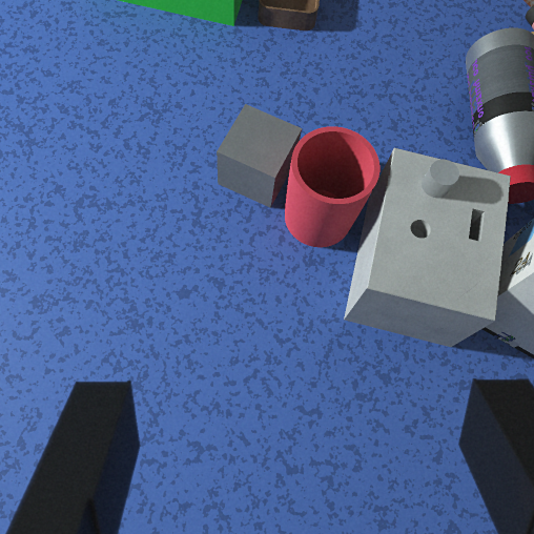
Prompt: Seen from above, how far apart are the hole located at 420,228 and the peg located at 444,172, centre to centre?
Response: Roughly 3.1 centimeters.

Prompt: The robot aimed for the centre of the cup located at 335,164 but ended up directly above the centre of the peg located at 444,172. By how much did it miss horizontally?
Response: Roughly 6.0 centimeters.

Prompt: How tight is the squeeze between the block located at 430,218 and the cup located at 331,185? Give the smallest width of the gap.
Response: Roughly 0.6 centimeters.

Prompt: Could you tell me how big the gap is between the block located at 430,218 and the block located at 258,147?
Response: Roughly 5.9 centimeters.

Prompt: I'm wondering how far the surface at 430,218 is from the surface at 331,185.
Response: Roughly 8.7 centimeters.

